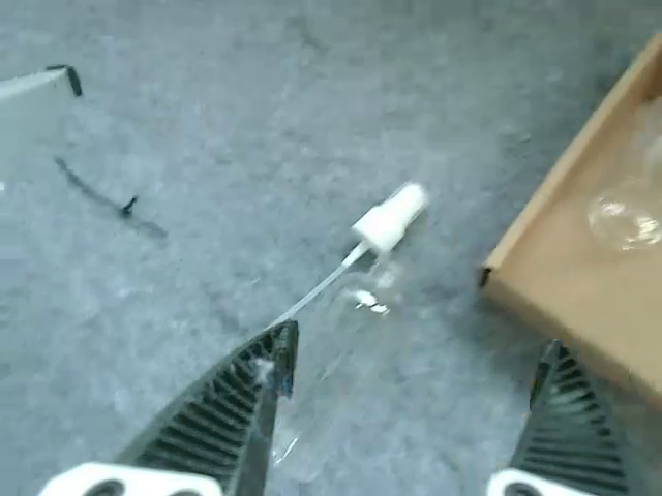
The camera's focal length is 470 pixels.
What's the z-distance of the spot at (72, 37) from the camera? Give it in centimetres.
35.4 cm
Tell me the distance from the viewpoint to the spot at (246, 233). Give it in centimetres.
26.9 cm
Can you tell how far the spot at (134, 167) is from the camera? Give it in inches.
11.8 in
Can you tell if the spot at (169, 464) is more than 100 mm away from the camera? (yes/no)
no
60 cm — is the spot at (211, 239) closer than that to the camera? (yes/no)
yes
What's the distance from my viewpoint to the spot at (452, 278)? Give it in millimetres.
237 mm
